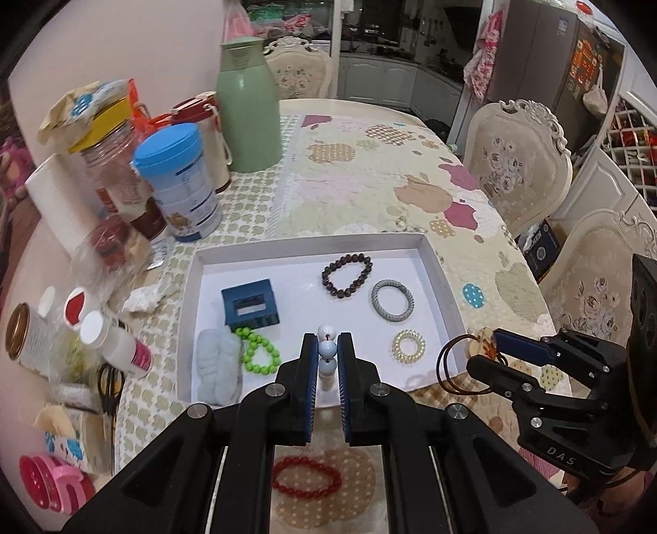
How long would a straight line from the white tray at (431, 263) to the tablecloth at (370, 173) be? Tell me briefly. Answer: They're about 25.2 centimeters apart.
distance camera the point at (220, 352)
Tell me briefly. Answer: 24.3 centimeters or so.
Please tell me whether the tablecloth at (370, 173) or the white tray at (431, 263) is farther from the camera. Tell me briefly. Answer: The tablecloth is the more distant one.
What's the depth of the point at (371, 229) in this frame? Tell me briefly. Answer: Estimated at 40.0 centimeters.
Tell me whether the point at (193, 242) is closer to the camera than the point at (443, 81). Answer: Yes
